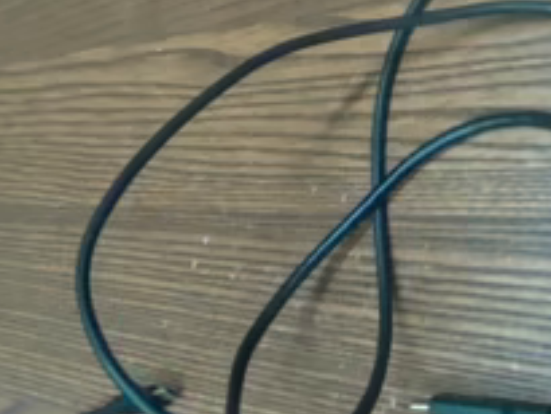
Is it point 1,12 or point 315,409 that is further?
point 1,12

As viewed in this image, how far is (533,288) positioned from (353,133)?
82mm

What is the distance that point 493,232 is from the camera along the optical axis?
27.5 cm

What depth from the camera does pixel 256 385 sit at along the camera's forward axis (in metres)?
0.322

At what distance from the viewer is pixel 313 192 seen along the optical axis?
1.037 feet

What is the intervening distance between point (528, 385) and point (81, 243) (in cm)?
20.2

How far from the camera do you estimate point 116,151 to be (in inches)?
15.01

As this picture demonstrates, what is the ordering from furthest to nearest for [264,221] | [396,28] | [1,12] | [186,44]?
[1,12]
[186,44]
[264,221]
[396,28]

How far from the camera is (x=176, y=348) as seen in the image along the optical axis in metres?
0.348

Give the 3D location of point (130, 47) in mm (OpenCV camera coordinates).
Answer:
(-65, -72, 384)

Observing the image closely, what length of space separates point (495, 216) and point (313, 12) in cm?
10.5

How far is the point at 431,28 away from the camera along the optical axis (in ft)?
0.966

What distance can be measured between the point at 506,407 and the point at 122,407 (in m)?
0.164

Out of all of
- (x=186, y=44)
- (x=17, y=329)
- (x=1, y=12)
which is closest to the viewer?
(x=186, y=44)

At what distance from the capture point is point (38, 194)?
41.1 cm

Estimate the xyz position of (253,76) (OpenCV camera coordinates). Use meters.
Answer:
(-0.009, -0.051, 0.338)

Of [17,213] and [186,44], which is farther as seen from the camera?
[17,213]

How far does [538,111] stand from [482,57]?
26 millimetres

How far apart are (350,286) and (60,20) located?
0.210m

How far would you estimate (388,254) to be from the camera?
0.967ft

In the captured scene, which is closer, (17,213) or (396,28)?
(396,28)

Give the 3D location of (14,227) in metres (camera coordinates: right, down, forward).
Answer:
(-0.128, 0.010, 0.421)

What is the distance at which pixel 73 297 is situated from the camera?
1.274 ft
